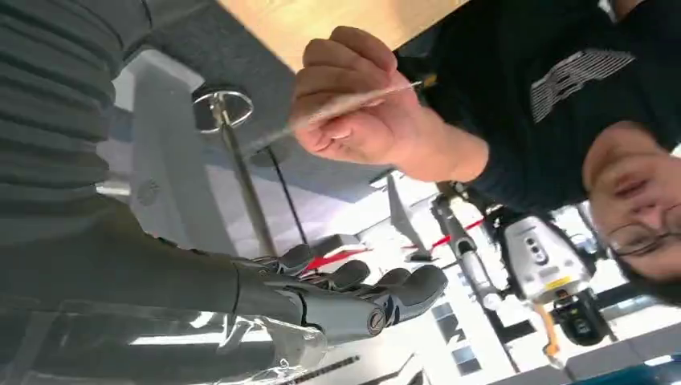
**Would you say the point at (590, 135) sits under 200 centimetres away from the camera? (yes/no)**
yes

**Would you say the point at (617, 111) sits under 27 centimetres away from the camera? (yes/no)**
no

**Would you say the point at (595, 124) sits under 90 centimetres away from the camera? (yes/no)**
yes

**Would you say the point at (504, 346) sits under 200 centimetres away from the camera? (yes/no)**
no

